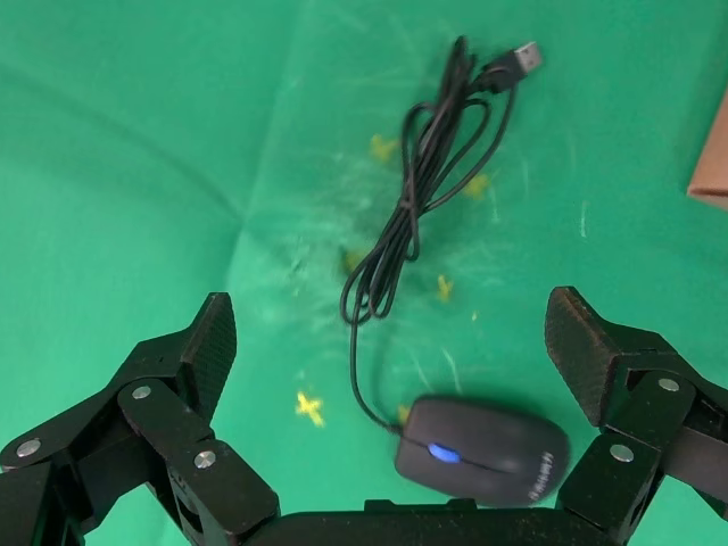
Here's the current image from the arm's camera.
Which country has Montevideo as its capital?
Uruguay
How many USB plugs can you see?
There is one USB plug.
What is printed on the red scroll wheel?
The scroll wheel is blue, not red.
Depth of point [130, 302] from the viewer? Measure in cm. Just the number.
25.4
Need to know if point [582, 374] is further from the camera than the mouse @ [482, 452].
No.
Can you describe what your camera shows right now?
My black gripper jaws are open over a green surface with some yellow marks on it. Between and beyond them lies a dark computer mouse with its cable bundled up. Part of a brown object shows at the right edge.
